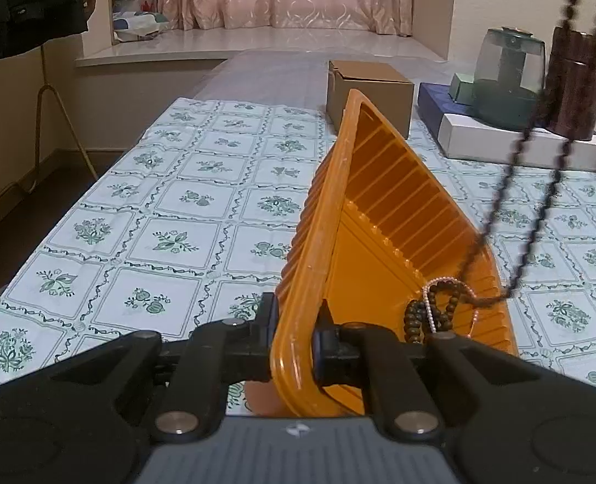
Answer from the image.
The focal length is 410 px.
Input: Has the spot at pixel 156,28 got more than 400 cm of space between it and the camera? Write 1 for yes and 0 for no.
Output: 0
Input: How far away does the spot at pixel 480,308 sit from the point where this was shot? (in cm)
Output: About 31.0 cm.
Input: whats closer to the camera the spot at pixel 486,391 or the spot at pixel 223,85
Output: The spot at pixel 486,391.
